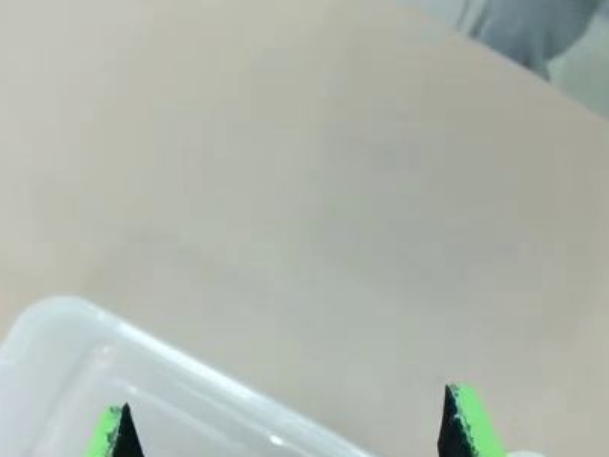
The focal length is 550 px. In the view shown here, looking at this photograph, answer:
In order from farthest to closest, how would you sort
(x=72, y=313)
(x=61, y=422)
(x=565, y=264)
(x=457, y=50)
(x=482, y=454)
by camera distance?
(x=457, y=50) → (x=565, y=264) → (x=61, y=422) → (x=72, y=313) → (x=482, y=454)

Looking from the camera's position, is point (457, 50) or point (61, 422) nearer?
point (61, 422)

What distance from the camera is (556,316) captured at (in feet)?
1.435

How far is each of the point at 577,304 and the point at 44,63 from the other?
547mm

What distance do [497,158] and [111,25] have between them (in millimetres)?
390

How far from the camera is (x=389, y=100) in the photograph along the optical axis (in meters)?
0.487

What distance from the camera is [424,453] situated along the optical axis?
15.82 inches

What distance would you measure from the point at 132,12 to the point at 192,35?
7.2cm

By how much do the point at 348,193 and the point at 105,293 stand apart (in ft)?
0.712

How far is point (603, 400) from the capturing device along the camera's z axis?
41.8 cm

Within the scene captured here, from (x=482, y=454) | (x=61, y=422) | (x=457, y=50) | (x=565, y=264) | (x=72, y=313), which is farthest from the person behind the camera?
(x=457, y=50)

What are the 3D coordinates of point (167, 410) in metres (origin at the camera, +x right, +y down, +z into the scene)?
(-0.106, 0.141, 0.403)

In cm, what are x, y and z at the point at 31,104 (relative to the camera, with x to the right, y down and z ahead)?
(-25.9, -12.4, 47.6)

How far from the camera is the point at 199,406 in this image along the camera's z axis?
15.97 inches

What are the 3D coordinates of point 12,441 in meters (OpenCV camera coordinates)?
(-0.242, 0.173, 0.389)

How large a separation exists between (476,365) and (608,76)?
1529 millimetres

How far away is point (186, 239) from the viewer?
1.454ft

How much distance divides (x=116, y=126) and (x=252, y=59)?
138mm

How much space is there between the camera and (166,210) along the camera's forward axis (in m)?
0.449

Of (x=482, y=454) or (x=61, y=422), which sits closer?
(x=482, y=454)

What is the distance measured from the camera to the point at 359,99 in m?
0.486

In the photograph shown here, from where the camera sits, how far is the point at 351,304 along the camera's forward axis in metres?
0.433
